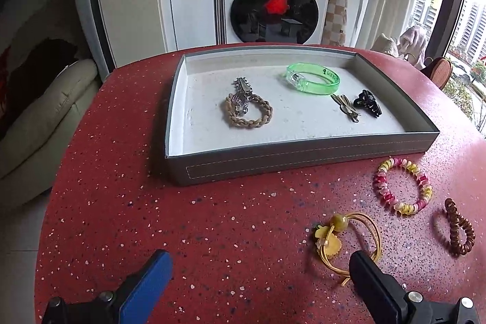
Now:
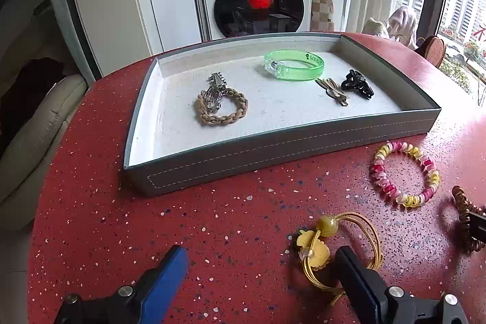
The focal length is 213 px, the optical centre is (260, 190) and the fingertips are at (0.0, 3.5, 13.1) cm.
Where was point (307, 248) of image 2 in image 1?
[323, 239]
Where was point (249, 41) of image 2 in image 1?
[273, 50]
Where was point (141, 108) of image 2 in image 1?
[174, 103]
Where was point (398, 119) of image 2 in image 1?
[400, 139]
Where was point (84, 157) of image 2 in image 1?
[106, 142]
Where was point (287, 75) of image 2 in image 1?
[307, 88]
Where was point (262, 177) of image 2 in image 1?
[284, 178]
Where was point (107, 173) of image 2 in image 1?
[134, 160]
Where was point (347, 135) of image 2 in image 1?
[357, 149]
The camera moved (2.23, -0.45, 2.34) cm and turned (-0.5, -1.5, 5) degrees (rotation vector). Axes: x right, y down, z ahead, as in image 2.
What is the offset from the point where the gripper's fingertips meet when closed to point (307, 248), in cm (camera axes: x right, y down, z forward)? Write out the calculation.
Match in image 1: (323, 239)
Lens distortion: small
Without the rotation = (323, 239) rotated by (0.5, 1.5, -5) degrees = (333, 231)
Shift in x = 333 - 307 = 26 px
Pixels from centre = 333 - 260 = 73 px
Depth = (focal length * move right - pixels from centre * move ahead) / shift = (213 * 2.23 - 73 * 2.34) / 26 = (474.99 - 170.82) / 26 = 304.17 / 26 = 11.7 cm
Right of the camera ~ 2.7 cm
Down from the camera ~ 3.4 cm
From the fingertips = (right, down, depth) - fingertips = (2.7, 3.4, 11.7) - (0.0, 3.5, 13.1) = (2.7, -0.1, -1.4) cm
Between the fingers? maybe
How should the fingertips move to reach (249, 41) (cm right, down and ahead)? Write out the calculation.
Match in image 1: (273, 50)
Lens distortion: too large to triangulate
Depth by eye ~ 24.5 cm
Right of the camera ~ -1.5 cm
Down from the camera ~ -21.0 cm
From the fingertips = (right, down, depth) - fingertips = (-1.5, -21.0, 24.5) - (0.0, 3.5, 13.1) = (-1.5, -24.5, 11.4) cm
Between the fingers? no
